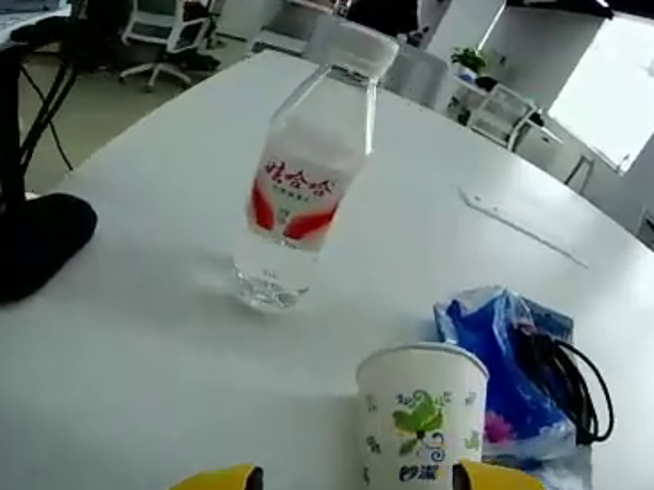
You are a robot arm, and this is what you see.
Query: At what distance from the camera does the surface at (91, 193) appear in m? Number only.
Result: 0.27
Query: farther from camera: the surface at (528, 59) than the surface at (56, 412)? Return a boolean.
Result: True
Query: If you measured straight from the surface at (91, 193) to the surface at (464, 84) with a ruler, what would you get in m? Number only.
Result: 3.58
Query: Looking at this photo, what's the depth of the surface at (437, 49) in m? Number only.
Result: 5.09
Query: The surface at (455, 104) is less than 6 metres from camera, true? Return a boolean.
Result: True
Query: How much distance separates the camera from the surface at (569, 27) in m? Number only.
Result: 3.83
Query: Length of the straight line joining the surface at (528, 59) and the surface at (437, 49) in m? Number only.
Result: 1.39
